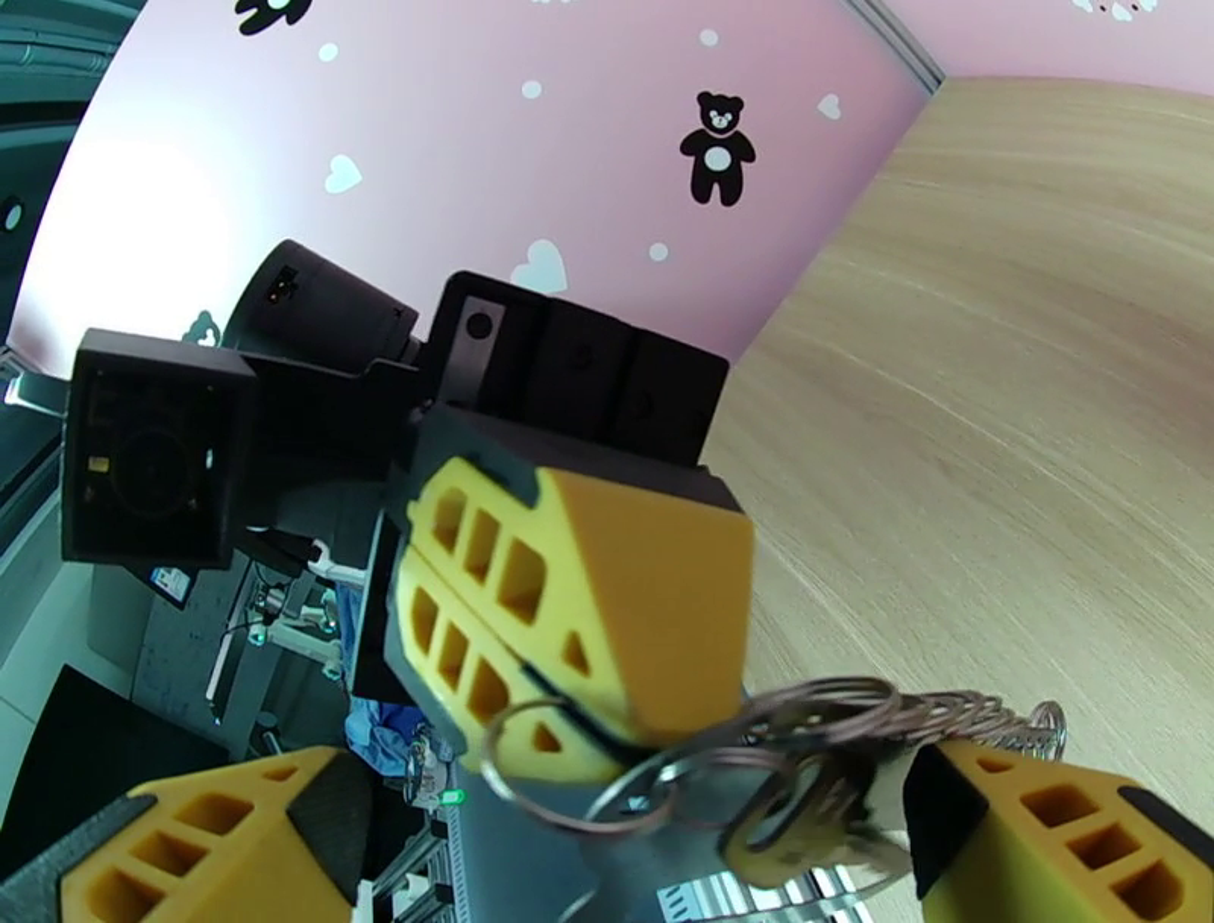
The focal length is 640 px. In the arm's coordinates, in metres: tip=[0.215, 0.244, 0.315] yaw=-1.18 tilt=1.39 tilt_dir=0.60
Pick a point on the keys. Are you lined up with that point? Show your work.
Keys: pixel (814, 822)
Going straight down, the gripper lands at: (644, 795)
Offset right in the picture: about 0.023 m
Offset up in the picture: about -0.010 m
Picture right, in the arm's axes = (cos(yaw), sin(yaw)) = (cos(-1.18), sin(-1.18)) = (0.381, -0.925)
Picture up, in the arm's axes = (-sin(yaw), cos(yaw)) = (0.925, 0.381)
Move = offset right * picture right + offset up * picture up = 0.023 * (0.381, -0.925) + (-0.010) * (0.925, 0.381) = (0.000, -0.025) m
Target = tip + move = (0.215, 0.244) + (0.000, -0.025) = (0.215, 0.219) m
Length of the move = sqrt(0.000^2 + (-0.025)^2) = 0.025 m
Lined up (within 0.02 m)? 0.025 >= 0.02, so no
